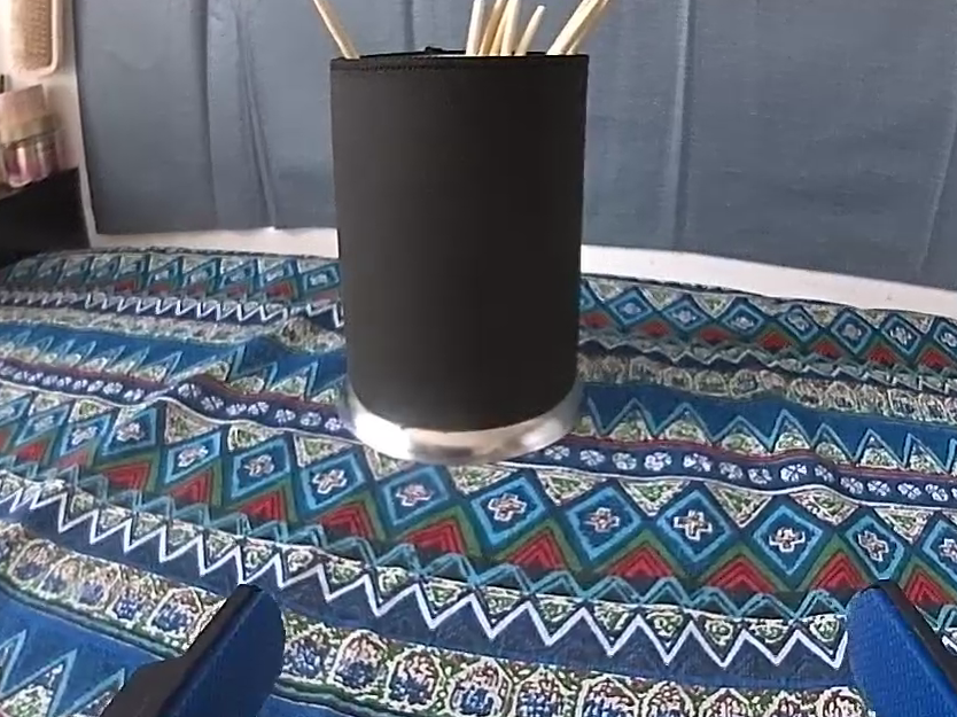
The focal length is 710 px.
Check whether the width of the dark round holder cup at column 459, row 160 is under 0.06 metres.
Answer: no
So how far away from us is the dark round holder cup at column 459, row 160 in this picture in metres?
Answer: 0.246 metres from the camera.
